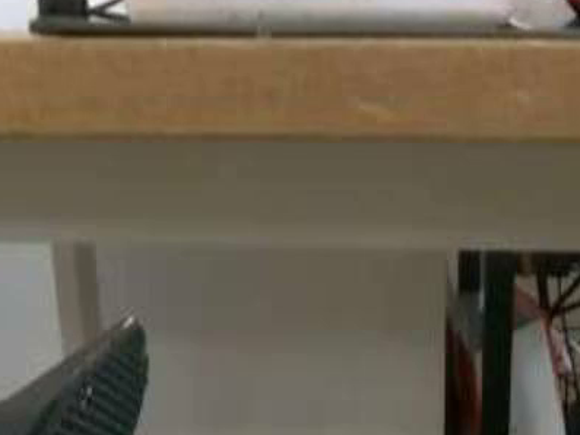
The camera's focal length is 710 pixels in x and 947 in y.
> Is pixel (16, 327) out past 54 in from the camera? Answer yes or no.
no
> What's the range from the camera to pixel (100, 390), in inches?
4.1 in
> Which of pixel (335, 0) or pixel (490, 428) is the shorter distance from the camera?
pixel (335, 0)
